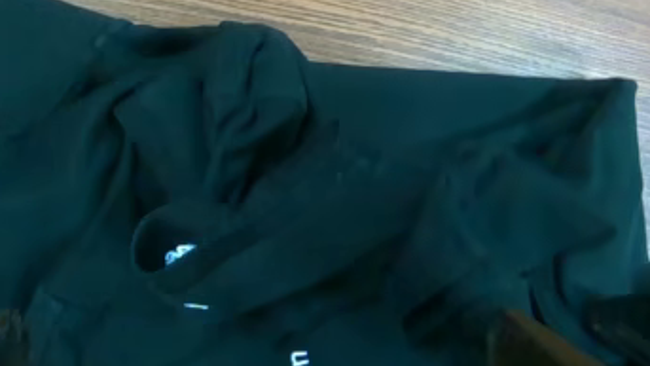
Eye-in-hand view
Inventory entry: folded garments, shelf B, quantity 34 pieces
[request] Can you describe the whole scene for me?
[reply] A dark, crumpled piece of fabric, likely a garment, covers most of a wood-grain surface. It has many folds and a few small white markings near the lower left and bottom. Some of the wood grain shows along the top and right edges.
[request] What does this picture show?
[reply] It shows a rumpled dark garment or cloth lying on a wood-grain surface.
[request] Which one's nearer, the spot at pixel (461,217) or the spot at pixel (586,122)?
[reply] The spot at pixel (461,217).
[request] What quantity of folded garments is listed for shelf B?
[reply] The entry lists 34 pieces.
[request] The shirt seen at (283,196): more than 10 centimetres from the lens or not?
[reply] Yes.
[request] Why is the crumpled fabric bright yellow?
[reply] The fabric isn't yellow; it is a very dark teal, close to black.
